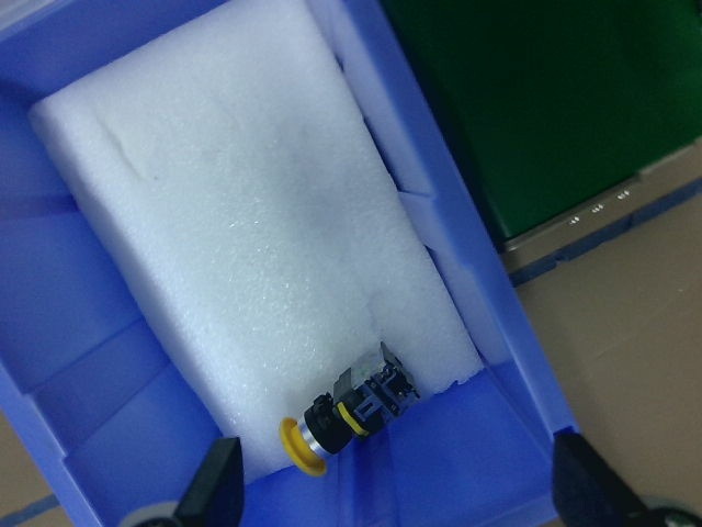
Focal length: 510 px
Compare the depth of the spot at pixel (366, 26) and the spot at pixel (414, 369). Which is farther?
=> spot at pixel (414, 369)
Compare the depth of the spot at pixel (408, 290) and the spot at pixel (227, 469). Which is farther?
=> spot at pixel (408, 290)
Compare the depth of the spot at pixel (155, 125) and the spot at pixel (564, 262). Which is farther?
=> spot at pixel (564, 262)
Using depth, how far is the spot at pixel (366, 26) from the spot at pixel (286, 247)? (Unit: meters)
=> 0.137
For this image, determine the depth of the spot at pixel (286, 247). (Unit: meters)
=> 0.293
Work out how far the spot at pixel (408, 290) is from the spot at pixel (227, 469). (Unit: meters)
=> 0.183
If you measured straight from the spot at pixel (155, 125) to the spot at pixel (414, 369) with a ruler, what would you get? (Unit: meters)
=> 0.204
